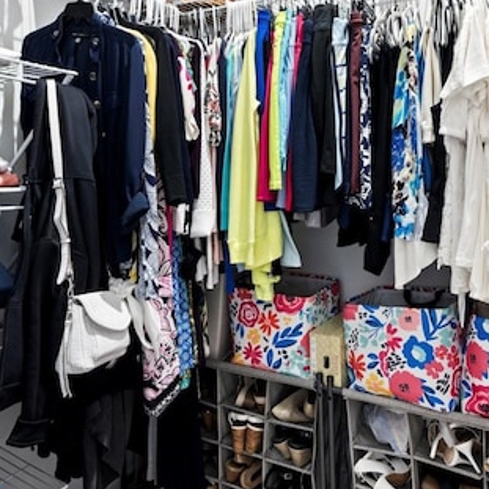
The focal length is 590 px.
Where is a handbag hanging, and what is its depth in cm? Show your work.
Pixel: (91, 307)
Endpoints: (47, 84), (98, 367)
Size in the image = √((98 - 47)² + (367 - 84)²) = 288 px
Real size ≈ 57.8 cm
Distance = focal length × real size / size in the image = 590 × 57.8 / 288 = 118.4 cm
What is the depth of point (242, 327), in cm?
163.3
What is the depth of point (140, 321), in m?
1.354
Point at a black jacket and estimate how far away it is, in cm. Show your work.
Pixel: (43, 264)
Endpoints: (24, 444), (74, 88)
Size in the image = √((74 - 24)² + (444 - 88)²) = 359 px
Real size ≈ 71.4 cm
Distance = focal length × real size / size in the image = 590 × 71.4 / 359 = 117.3 cm
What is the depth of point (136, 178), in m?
1.290
